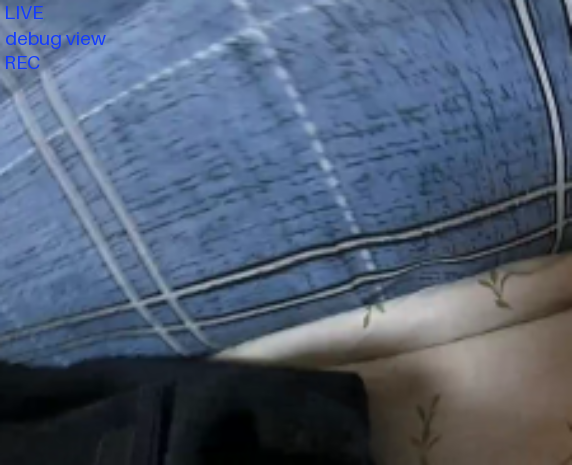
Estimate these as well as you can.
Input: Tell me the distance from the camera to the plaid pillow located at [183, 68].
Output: 13.4 centimetres.
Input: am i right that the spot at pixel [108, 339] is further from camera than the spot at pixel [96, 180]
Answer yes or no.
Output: Yes.
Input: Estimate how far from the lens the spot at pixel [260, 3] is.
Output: 12.2 centimetres.
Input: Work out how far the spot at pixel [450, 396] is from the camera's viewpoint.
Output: 13.3 centimetres.
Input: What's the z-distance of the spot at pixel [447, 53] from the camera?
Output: 12.3 centimetres.
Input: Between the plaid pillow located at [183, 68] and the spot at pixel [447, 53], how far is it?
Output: 8.6 centimetres.
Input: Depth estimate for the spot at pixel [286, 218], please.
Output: 15.7 centimetres.
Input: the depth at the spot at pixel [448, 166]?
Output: 14.1 centimetres.
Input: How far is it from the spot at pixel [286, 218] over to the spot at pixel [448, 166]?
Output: 6.1 centimetres.
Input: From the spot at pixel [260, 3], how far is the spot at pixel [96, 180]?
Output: 9.0 centimetres.
